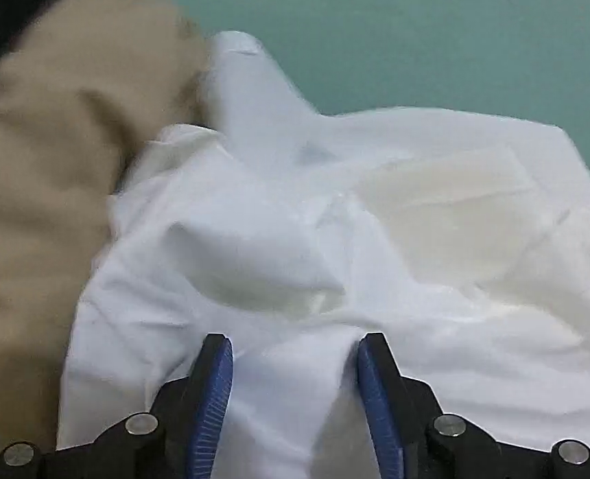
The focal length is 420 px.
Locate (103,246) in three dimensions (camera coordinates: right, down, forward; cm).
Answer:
(-5.0, 0.2, 10.2)

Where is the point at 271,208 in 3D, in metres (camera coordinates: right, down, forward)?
(-0.007, -0.009, 0.120)

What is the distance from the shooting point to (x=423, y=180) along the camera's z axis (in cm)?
16.0

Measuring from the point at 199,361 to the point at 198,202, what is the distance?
4.2cm

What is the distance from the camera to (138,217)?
0.11 meters

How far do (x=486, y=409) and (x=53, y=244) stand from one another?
0.14 metres

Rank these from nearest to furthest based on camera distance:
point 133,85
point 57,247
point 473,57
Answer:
point 57,247 < point 133,85 < point 473,57

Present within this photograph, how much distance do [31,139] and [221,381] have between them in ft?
0.25

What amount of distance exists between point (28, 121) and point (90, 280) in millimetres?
43

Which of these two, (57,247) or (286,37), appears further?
(286,37)

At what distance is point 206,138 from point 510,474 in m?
0.12

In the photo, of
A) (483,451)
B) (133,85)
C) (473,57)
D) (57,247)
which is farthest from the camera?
(473,57)

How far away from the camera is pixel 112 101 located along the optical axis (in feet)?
0.35

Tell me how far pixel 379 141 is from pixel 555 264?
0.295 feet

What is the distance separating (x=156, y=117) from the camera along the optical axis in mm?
123

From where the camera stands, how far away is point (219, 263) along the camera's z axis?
0.11 metres

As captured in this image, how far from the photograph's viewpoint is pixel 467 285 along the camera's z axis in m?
0.14

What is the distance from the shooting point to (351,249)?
0.445 feet

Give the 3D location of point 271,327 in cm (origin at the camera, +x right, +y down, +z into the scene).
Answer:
(-0.7, 2.5, 11.9)

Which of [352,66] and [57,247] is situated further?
[352,66]

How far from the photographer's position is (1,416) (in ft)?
0.24

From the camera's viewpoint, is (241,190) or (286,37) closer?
(241,190)

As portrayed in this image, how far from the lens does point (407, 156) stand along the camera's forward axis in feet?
0.56
